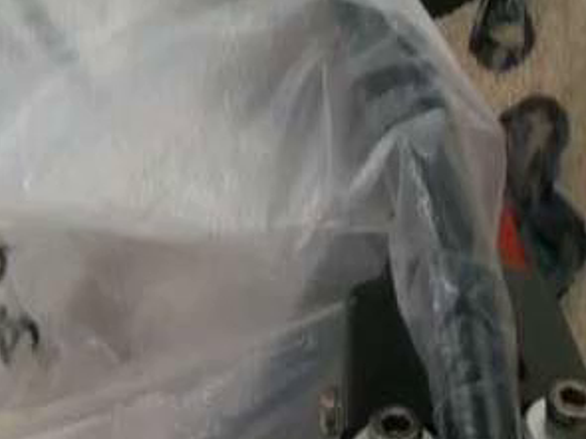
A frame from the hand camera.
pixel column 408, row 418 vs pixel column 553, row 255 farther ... pixel column 553, row 255
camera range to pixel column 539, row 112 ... 459 mm
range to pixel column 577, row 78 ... 448 mm
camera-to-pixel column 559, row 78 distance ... 458 mm
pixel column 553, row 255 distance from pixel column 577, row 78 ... 104 mm
